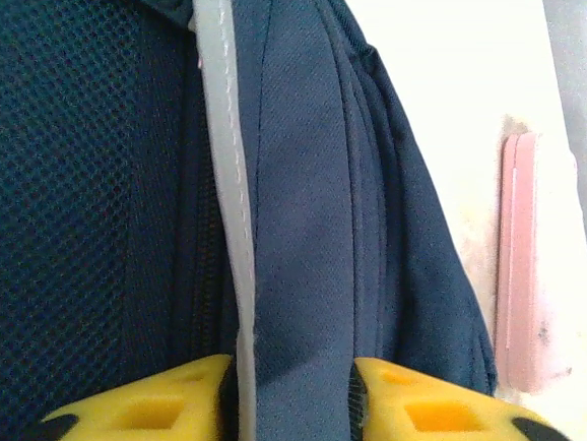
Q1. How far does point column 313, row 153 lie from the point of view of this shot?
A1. That's 0.101 m.

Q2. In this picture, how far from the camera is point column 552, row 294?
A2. Maybe 0.311 m.

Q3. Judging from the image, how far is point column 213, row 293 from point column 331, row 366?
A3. Just about 0.034 m.

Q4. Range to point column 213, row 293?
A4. The depth is 0.090 m.

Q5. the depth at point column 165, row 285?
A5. Depth: 0.087 m.

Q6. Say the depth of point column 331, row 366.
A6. Looks like 0.096 m.

